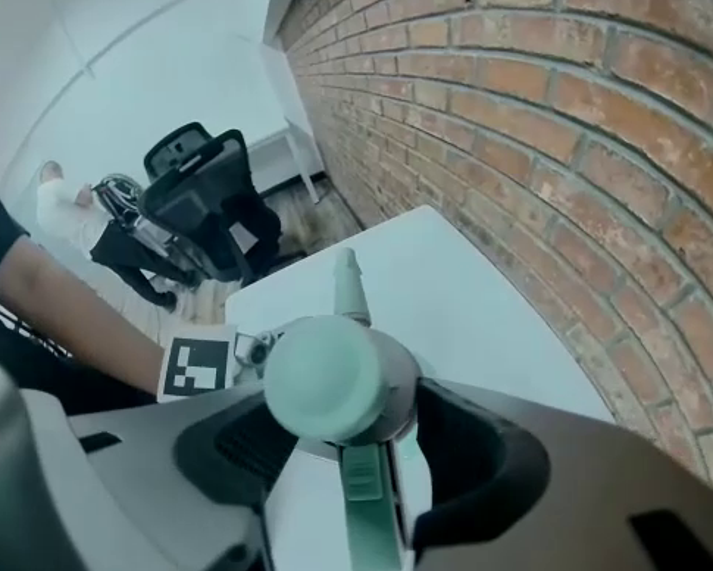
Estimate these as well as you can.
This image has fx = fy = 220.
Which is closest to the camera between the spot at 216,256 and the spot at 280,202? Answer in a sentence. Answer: Weighing the spot at 216,256 against the spot at 280,202 for camera distance, the nearer is the spot at 216,256.
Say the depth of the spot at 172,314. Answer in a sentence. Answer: The depth of the spot at 172,314 is 1.64 meters.
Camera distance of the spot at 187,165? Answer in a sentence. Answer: Seen from the camera, the spot at 187,165 lies at a depth of 0.64 meters.
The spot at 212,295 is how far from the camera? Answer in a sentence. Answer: The camera is separated from the spot at 212,295 by 1.64 meters.
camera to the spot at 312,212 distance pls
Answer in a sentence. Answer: The z-distance from the camera to the spot at 312,212 is 1.90 meters.
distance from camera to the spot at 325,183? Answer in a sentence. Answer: Seen from the camera, the spot at 325,183 lies at a depth of 2.13 meters.
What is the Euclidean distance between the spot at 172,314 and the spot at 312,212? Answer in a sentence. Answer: As the crow flies, the spot at 172,314 to the spot at 312,212 is 1.55 meters.
